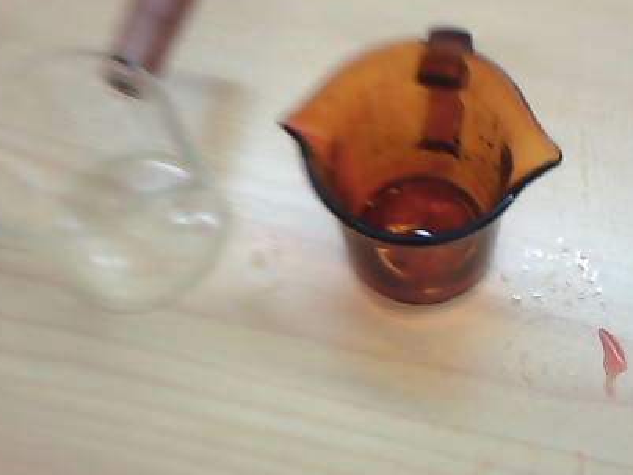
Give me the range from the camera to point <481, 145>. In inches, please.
8.0 inches.
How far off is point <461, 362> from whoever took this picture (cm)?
21.8 centimeters.
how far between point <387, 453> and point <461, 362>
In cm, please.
3.6 centimeters.
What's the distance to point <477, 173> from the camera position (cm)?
22.1 centimeters.
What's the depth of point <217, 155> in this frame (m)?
0.259 meters.
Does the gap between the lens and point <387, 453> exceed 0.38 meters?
No.
